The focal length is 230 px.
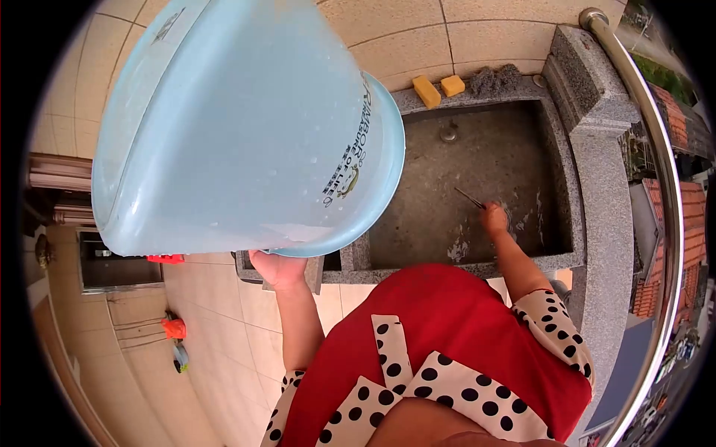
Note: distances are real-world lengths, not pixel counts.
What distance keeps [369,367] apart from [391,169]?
0.804ft

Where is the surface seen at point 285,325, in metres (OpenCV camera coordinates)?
(-0.141, 0.162, 0.333)

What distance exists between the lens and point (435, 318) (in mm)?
263

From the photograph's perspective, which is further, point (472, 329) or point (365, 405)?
point (472, 329)

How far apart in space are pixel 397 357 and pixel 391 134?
0.907 ft

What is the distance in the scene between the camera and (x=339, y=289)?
1580 millimetres

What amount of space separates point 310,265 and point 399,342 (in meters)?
0.48

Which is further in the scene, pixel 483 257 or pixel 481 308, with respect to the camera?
pixel 483 257

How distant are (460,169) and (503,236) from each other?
1.045ft

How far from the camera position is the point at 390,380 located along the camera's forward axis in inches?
7.84

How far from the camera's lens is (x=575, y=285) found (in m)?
0.44

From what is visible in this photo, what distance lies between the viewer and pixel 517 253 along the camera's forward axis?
16.17 inches

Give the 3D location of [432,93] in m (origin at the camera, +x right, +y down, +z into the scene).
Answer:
(0.160, -0.354, 0.524)

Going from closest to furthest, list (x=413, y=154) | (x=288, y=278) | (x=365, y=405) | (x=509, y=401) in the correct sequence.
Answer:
(x=509, y=401)
(x=365, y=405)
(x=288, y=278)
(x=413, y=154)

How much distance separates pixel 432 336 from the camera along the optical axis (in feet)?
0.78

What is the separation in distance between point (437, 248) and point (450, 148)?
0.34 m

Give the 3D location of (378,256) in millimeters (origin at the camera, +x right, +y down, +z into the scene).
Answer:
(22, 102, 765)

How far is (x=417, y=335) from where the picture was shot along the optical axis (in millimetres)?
245

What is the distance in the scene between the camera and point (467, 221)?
0.66 m

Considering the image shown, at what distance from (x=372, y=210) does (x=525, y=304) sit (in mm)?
273

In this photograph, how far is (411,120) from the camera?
2.454 feet

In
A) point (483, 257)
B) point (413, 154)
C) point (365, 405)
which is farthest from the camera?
point (413, 154)

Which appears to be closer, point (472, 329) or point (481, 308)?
point (472, 329)
